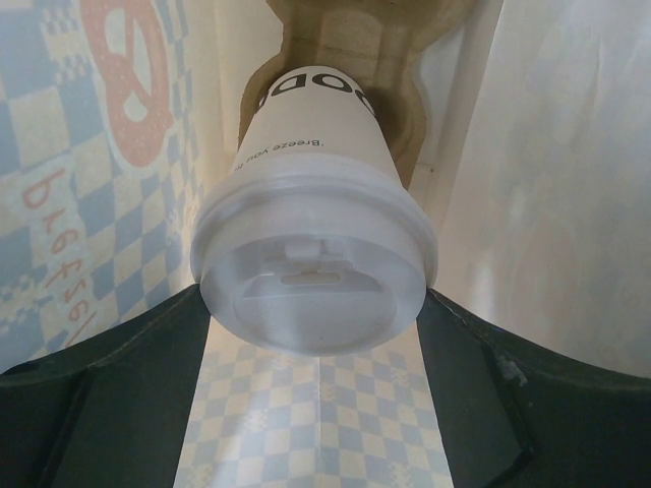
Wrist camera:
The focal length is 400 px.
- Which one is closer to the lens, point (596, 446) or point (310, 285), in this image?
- Point (596, 446).
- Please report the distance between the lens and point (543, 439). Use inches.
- 2.6 inches.
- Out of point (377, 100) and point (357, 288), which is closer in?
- Point (357, 288).
